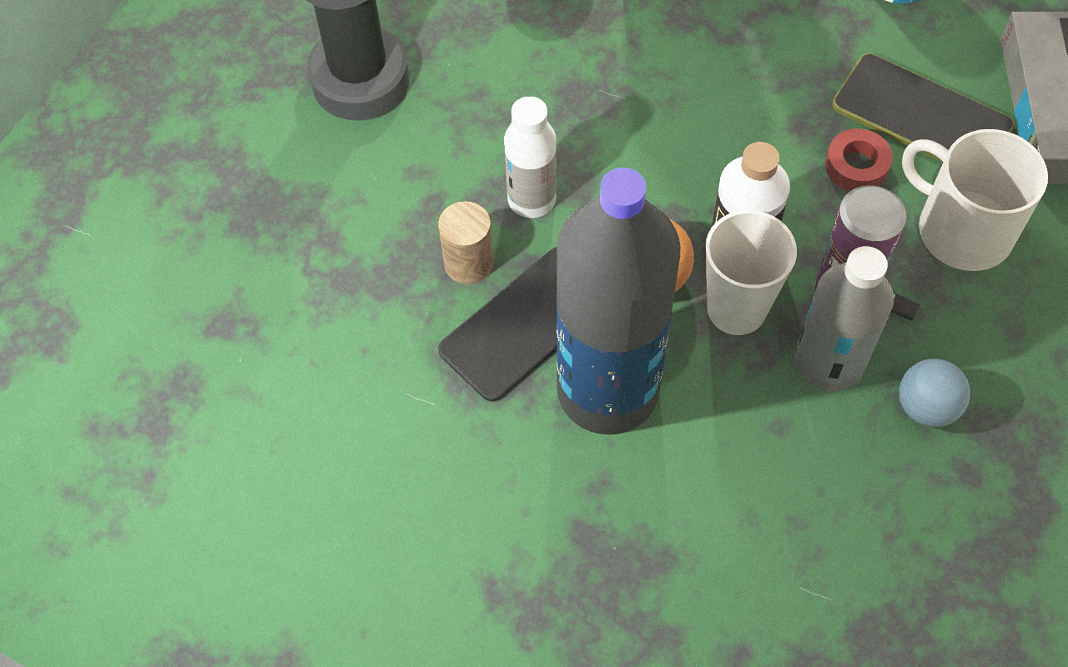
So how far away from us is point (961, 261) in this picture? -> Roughly 123.3 cm.
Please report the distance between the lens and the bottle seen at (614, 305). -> It's 97.5 cm away.
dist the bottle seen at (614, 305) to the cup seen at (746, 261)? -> I'd say 26.9 cm.
